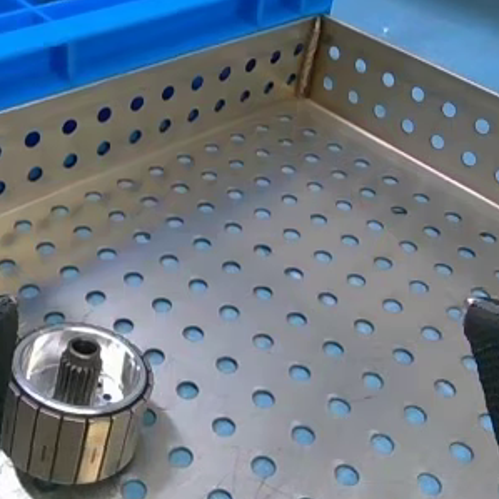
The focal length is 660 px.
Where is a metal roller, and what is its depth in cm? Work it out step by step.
Pixel: (82, 381)
Edges: (62, 482), (91, 326)
Apparent span = √((91 − 62)² + (482 − 326)²) = 159 px
True span ≈ 3.6 cm
Depth = focal length × true span ÷ apparent span = 660 × 3.6 ÷ 159 = 14.9 cm
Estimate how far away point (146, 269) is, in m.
0.218
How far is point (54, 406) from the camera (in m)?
0.142
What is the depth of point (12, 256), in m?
0.220
